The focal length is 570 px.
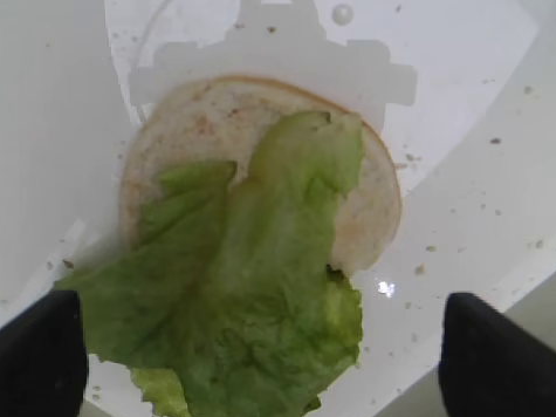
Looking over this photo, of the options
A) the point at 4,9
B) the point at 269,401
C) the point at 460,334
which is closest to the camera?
the point at 460,334

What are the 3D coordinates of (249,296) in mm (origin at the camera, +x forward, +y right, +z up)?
(179, -9, -27)

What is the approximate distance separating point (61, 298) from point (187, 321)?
0.246 ft

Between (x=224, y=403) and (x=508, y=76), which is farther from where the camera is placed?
(x=224, y=403)

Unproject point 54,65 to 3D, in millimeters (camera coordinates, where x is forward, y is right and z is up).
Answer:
(171, -68, 43)

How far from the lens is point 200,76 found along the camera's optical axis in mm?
173

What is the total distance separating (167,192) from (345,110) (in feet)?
0.200

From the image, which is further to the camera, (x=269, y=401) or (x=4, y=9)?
(x=269, y=401)

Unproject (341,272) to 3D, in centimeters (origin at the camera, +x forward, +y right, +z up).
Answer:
(18.6, 2.0, -2.1)

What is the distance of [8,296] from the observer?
208mm

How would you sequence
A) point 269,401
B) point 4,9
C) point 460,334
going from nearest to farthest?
point 460,334, point 4,9, point 269,401

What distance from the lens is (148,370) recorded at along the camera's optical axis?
0.687 ft

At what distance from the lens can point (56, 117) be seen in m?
0.178

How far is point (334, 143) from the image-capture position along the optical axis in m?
0.168

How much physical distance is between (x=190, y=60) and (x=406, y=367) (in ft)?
0.460

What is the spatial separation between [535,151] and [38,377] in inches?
6.22

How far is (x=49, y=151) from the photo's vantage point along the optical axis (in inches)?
7.20

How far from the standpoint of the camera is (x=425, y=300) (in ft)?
0.690

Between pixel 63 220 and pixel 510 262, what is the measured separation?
155 millimetres

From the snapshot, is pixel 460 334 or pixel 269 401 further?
pixel 269 401

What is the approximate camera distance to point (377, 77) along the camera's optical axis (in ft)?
0.571

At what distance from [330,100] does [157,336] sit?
0.309 feet

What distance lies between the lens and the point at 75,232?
19.6 centimetres
